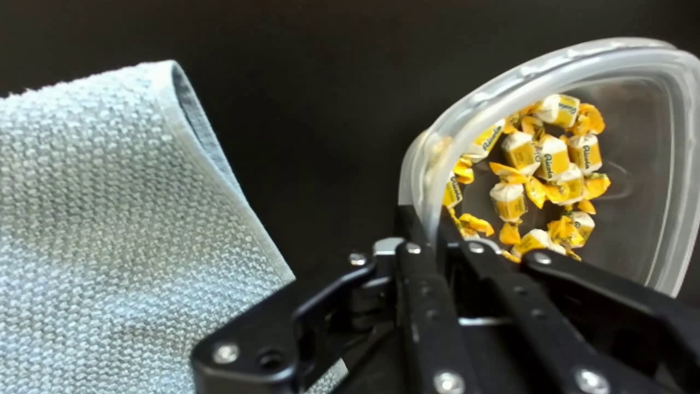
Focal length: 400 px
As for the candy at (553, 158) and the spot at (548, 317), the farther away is the candy at (553, 158).
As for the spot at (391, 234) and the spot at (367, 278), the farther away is the spot at (391, 234).
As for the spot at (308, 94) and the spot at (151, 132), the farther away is the spot at (308, 94).
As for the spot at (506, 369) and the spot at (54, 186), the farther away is the spot at (54, 186).
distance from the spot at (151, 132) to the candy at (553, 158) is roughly 182 mm
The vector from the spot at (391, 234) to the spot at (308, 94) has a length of 89 mm.
